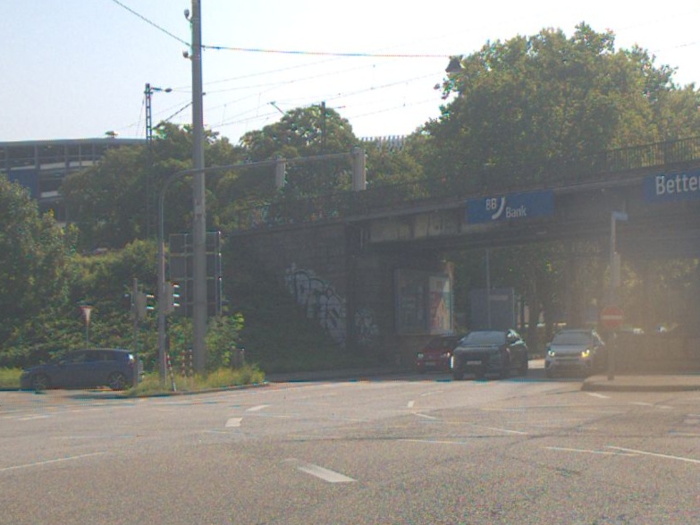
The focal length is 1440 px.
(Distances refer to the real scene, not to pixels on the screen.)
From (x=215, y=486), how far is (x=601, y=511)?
12.7 feet

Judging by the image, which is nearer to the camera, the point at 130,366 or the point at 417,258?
the point at 130,366

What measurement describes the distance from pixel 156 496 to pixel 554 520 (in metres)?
3.78

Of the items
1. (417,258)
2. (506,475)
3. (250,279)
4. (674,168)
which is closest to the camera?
(506,475)

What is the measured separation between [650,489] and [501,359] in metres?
36.4

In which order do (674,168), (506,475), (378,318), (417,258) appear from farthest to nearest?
(417,258) → (378,318) → (674,168) → (506,475)

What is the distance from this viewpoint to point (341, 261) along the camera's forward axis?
64131mm

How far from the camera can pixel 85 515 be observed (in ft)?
36.6

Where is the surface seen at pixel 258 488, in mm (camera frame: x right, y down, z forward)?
(-778, 1848, 12450)

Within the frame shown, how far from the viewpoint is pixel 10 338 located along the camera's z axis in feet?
239

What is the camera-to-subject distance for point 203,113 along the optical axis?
47.4 metres

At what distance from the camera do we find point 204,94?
155 ft

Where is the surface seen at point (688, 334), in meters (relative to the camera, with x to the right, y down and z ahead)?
(11.07, 2.26, 46.45)

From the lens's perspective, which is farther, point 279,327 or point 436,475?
point 279,327

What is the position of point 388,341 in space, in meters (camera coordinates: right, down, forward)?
(1.68, 3.29, 62.95)

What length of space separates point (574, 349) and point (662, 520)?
3673 cm

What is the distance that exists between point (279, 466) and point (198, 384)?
30570mm

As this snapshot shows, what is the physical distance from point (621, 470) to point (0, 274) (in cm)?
5155

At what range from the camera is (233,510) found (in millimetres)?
11078

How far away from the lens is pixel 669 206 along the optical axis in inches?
1944

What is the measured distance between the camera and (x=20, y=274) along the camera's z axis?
61982mm

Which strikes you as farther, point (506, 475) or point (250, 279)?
point (250, 279)

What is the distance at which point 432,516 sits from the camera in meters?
10.2
